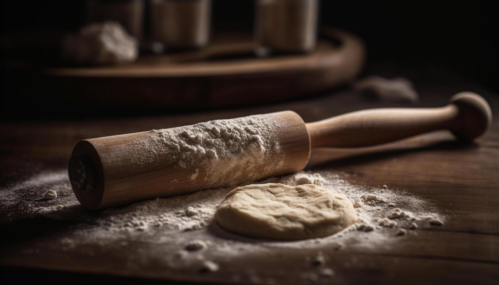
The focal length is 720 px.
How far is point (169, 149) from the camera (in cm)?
58.0
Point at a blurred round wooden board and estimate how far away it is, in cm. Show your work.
Pixel: (211, 76)
Endpoints: (49, 89), (363, 61)
Size in the image = √((363 − 49)² + (89 − 61)²) = 315 px
Real size ≈ 38.0 cm
Depth = focal length × real size / size in the image = 720 × 38.0 / 315 = 86.9 cm
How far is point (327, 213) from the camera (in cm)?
54.1
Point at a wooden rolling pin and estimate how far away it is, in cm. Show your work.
Pixel: (260, 155)
Endpoints: (71, 179), (487, 110)
Size in the image = √((487 − 71)² + (179 − 110)²) = 422 px
Real size ≈ 35.2 cm
Depth = focal length × real size / size in the image = 720 × 35.2 / 422 = 60.1 cm
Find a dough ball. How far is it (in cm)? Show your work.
Pixel: (285, 211)
Endpoints: (216, 211), (355, 212)
Size in the image = √((355 − 216)² + (212 − 211)²) = 139 px
Real size ≈ 10.5 cm
Depth = focal length × real size / size in the image = 720 × 10.5 / 139 = 54.4 cm
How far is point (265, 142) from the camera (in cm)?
61.5
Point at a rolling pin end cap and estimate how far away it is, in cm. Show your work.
Pixel: (85, 175)
Endpoints: (81, 141), (90, 208)
Size in the image = √((90 − 81)² + (208 − 141)²) = 68 px
Real size ≈ 5.3 cm
Depth = focal length × real size / size in the image = 720 × 5.3 / 68 = 56.1 cm
